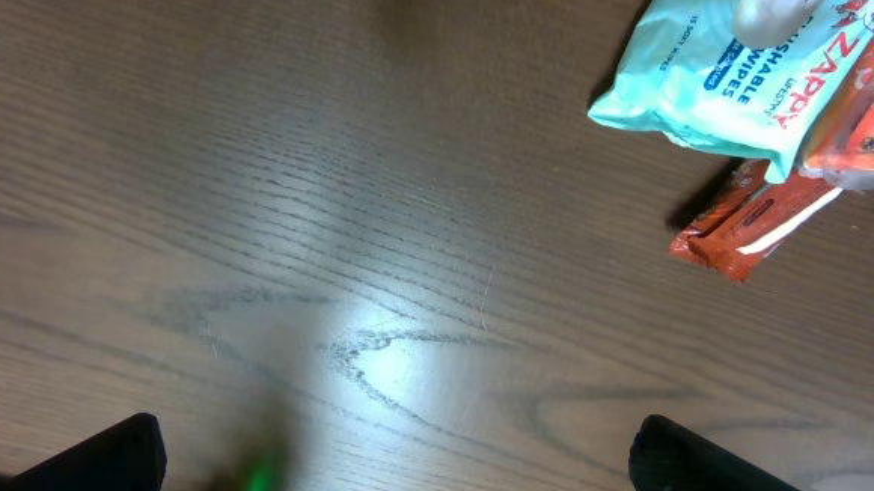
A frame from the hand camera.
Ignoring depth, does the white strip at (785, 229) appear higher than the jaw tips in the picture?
Yes.
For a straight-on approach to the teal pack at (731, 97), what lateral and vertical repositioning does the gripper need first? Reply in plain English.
The gripper is lined up with the teal pack at (731, 97) once it moves 5.0 inches right and 2.0 inches up.
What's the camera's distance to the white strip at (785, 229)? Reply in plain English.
From where the picture was taken, the white strip at (785, 229) is about 8.5 inches away.
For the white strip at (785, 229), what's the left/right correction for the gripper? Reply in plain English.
To be in line with the white strip at (785, 229), the fingertips should slide 6.9 inches right.
